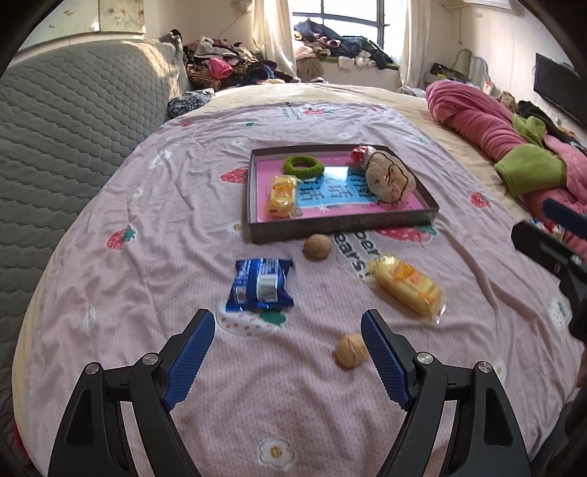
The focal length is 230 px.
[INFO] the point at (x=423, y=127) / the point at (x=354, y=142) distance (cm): 45
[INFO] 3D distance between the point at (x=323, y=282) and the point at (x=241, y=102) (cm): 103
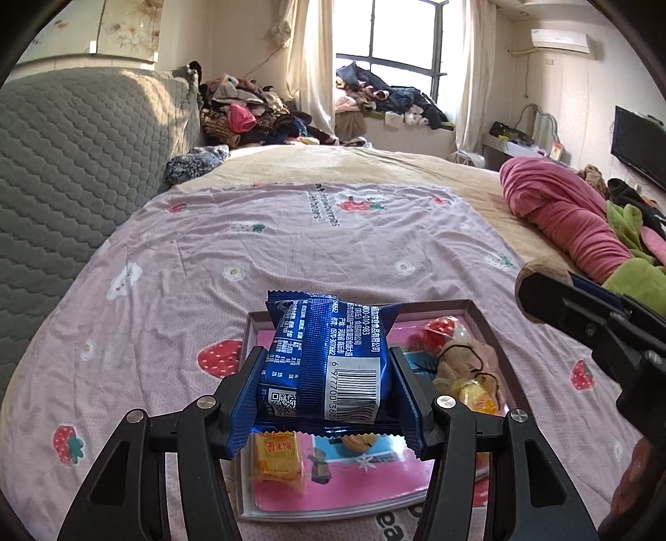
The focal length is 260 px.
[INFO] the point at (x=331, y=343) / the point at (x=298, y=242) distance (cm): 36
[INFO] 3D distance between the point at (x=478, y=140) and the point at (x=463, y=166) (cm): 161
